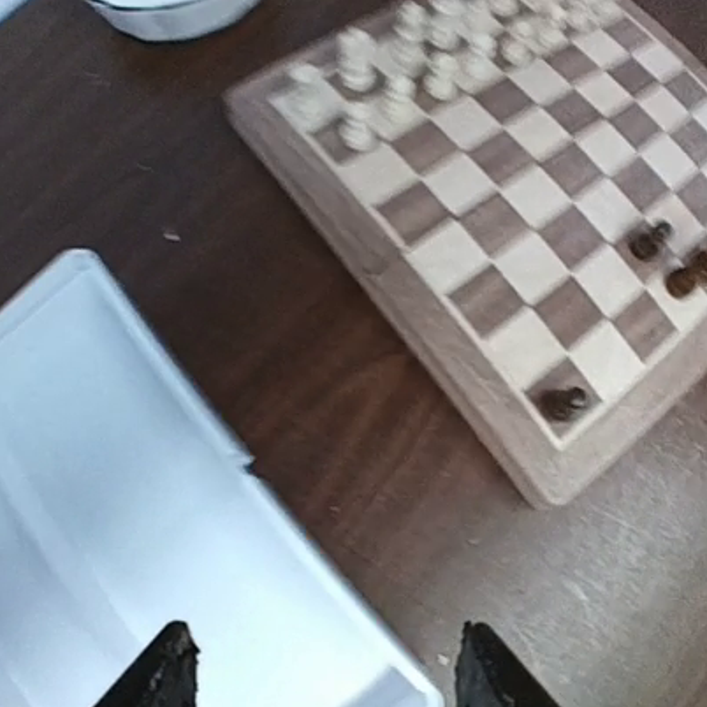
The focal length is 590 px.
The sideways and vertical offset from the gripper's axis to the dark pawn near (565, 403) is 111 mm right and 46 mm down.
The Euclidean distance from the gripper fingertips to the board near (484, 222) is 243 mm.
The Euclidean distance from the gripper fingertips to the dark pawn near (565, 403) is 205 mm.
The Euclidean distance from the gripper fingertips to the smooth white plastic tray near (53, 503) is 239 mm.
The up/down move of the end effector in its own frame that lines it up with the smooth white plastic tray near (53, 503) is 105 mm down.
